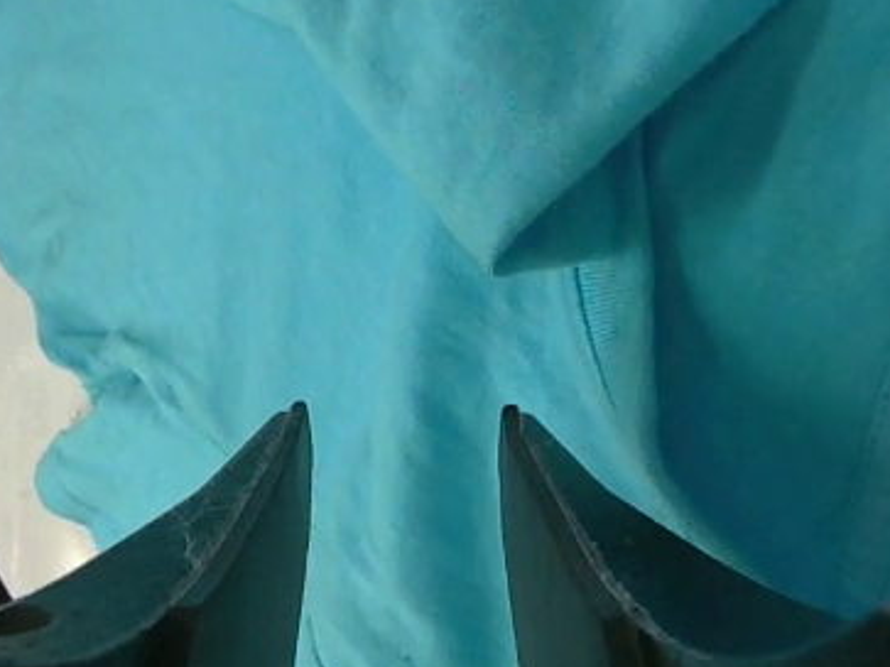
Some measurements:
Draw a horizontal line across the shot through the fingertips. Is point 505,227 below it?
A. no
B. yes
A
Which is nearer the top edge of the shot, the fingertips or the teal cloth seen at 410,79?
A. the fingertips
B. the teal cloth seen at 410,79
B
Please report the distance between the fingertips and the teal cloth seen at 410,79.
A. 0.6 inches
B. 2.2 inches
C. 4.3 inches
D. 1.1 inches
B
